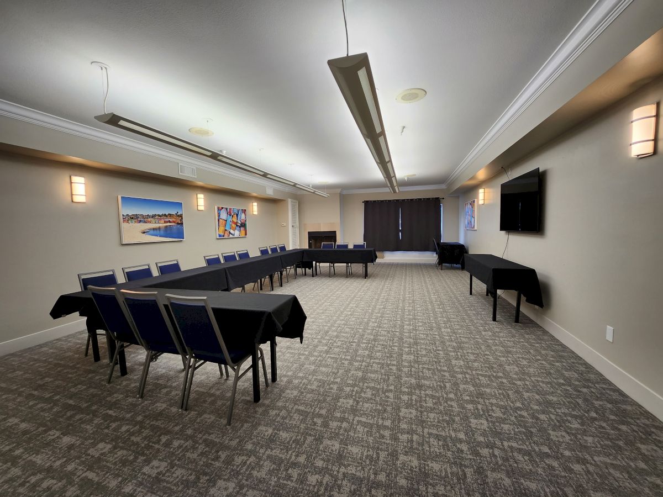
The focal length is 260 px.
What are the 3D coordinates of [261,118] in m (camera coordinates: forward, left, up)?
(3.38, 0.92, 1.71)

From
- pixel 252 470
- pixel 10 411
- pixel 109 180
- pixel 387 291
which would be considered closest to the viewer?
pixel 252 470

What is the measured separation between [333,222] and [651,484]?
8.89 meters

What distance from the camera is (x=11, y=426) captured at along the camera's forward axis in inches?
69.6

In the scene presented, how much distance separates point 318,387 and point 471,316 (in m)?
2.68

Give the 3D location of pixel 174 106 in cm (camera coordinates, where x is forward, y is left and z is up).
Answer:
(300, 183, 166)

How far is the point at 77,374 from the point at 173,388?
108 cm

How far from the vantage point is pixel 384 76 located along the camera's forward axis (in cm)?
253

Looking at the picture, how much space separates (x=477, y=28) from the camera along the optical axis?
75.6 inches

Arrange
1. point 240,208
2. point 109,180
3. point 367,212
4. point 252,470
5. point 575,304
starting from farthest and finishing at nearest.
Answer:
point 367,212
point 240,208
point 109,180
point 575,304
point 252,470

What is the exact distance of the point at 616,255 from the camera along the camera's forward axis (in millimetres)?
2164

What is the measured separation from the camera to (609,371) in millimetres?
2207

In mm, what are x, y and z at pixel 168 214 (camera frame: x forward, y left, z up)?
(5109, 3230, 674)

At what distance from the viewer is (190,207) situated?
18.7ft

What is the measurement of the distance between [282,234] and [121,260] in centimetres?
538

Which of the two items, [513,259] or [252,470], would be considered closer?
[252,470]

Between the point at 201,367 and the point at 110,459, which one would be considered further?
the point at 201,367

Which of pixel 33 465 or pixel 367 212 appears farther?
pixel 367 212

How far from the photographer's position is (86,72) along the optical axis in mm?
2318

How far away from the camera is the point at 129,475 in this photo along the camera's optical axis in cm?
141

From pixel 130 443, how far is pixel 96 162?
375 centimetres

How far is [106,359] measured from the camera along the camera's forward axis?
2.72 meters

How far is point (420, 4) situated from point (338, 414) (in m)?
2.85
